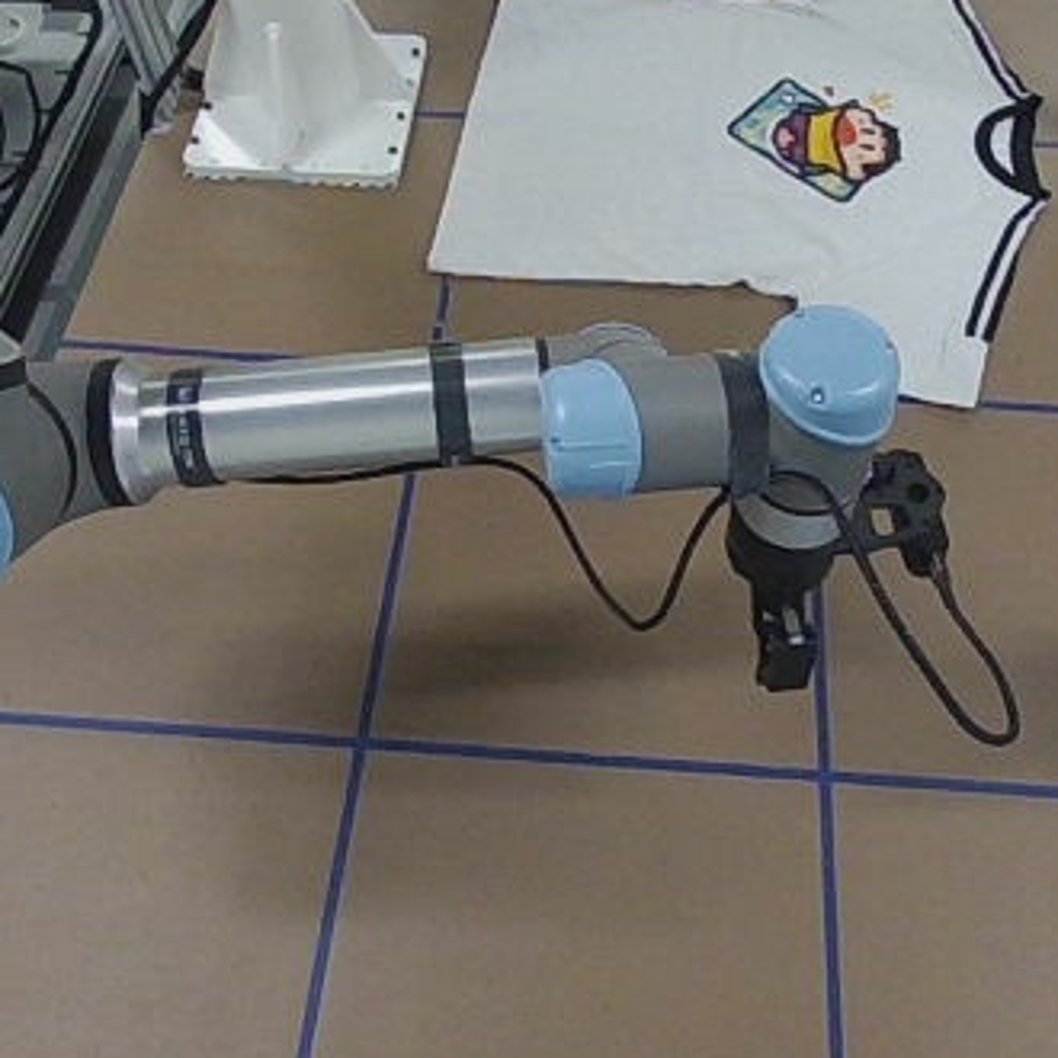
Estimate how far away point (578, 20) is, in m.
1.590
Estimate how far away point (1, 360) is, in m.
0.606
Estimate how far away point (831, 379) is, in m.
0.624
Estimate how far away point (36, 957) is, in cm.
93.0
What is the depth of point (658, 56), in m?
1.555
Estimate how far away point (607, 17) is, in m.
1.603
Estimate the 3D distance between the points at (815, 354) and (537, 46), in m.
1.044
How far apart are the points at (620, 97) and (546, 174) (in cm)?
17.0
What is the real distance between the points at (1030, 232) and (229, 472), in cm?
99.7
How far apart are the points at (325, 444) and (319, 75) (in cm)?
77.0
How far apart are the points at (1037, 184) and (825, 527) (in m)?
0.879
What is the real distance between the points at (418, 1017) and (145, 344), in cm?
73.6
